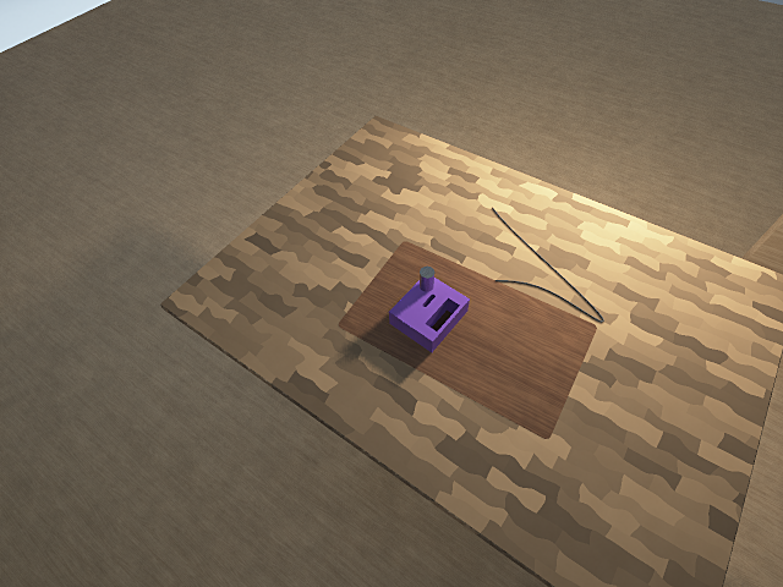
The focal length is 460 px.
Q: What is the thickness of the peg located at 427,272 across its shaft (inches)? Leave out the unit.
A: 1.3
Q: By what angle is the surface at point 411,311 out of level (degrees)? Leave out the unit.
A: 0
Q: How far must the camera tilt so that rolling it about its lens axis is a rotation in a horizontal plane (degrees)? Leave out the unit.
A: 35
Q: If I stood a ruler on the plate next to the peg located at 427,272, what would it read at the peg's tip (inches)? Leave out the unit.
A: 2.1
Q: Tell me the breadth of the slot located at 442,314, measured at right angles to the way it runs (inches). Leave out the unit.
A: 1.3
